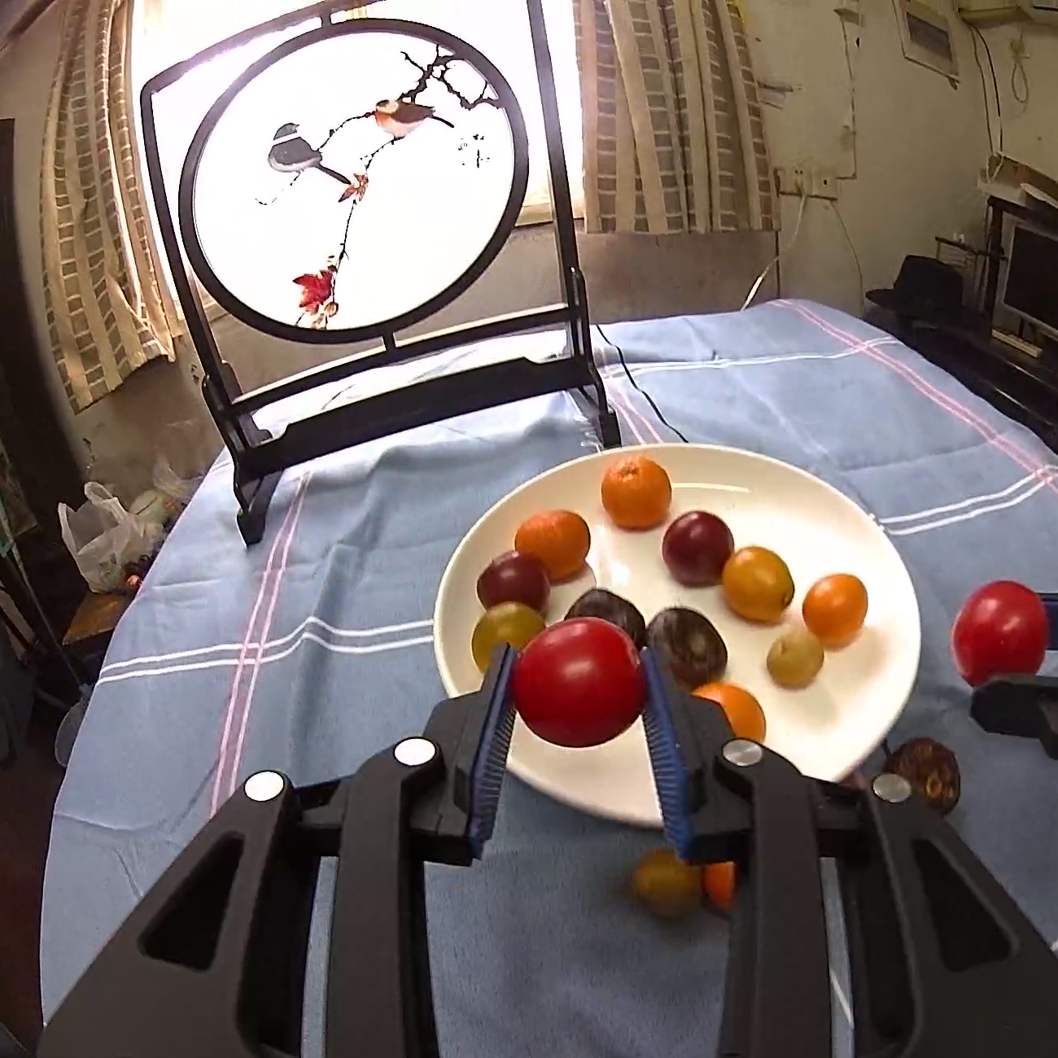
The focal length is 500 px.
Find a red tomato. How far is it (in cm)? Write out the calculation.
Location: (576, 681)
Endpoints: (517, 710), (638, 657)
Size in the image = √((638 − 517)² + (710 − 657)²) = 132 px
True size ≈ 2.9 cm
Distance from the camera = focal length × true size ÷ size in the image = 500 × 2.9 ÷ 132 = 11.0 cm
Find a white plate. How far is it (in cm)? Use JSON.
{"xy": [829, 725], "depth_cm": 19.9}
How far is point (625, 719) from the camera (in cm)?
10.3
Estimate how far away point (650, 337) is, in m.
0.62
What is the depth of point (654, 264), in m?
1.04
